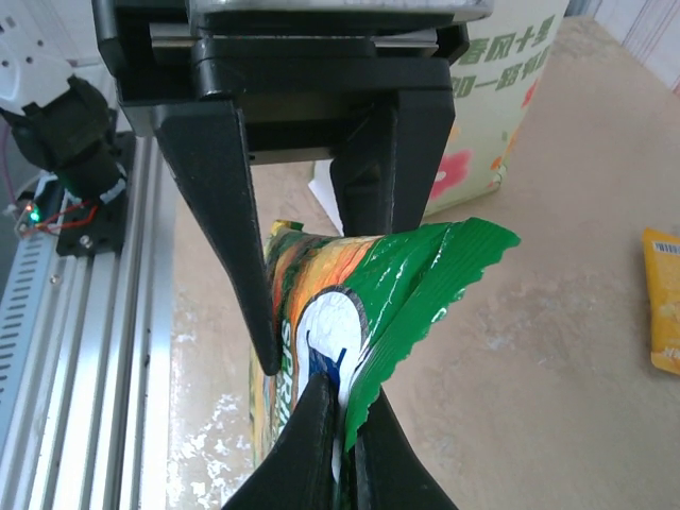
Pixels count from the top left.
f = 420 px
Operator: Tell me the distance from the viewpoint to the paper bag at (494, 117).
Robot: 14.2 in
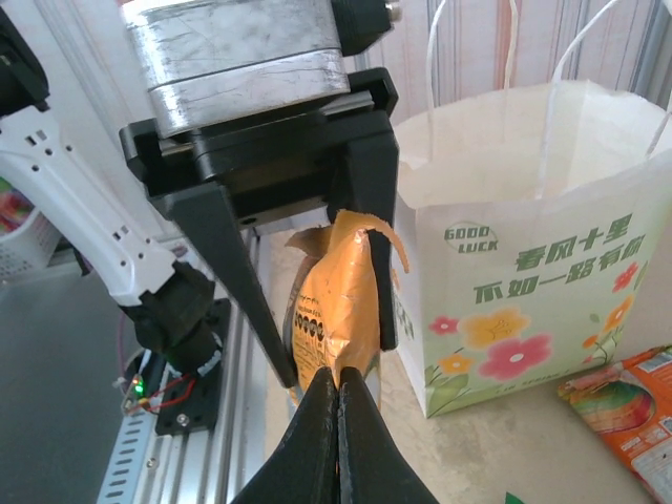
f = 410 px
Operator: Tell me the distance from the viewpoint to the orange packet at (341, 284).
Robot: 4.1 in
